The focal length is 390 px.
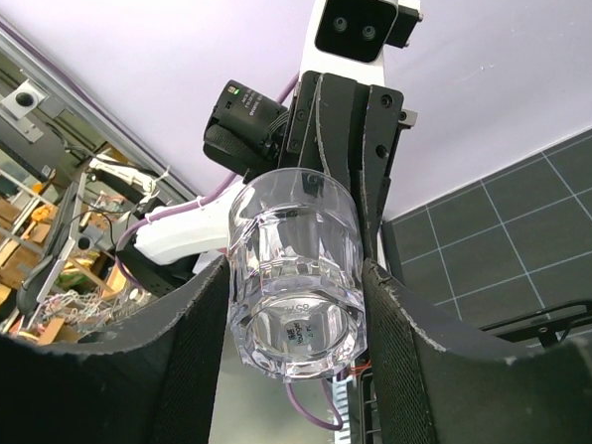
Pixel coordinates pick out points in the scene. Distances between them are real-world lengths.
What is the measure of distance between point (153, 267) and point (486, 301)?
0.468 metres

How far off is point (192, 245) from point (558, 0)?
2.032 ft

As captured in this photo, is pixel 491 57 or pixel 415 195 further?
pixel 415 195

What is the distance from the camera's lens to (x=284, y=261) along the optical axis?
0.444ft

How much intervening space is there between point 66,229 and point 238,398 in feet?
1.486

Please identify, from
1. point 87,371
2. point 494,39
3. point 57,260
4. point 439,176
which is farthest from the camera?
point 439,176

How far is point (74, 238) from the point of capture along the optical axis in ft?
2.296

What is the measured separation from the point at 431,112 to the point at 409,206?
0.215 meters

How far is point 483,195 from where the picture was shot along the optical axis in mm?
681

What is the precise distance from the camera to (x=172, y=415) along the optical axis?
0.084m

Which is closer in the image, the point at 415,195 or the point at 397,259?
the point at 397,259

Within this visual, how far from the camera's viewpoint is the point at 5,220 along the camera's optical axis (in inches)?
146.04

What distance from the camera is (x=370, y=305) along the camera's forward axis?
0.448ft

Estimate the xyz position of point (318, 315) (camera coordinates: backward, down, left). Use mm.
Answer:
(-134, 32, -8)

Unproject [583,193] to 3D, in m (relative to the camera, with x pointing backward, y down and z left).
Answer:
(-0.567, -0.043, -0.431)

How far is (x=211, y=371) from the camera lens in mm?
118

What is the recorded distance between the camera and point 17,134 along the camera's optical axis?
63.5cm
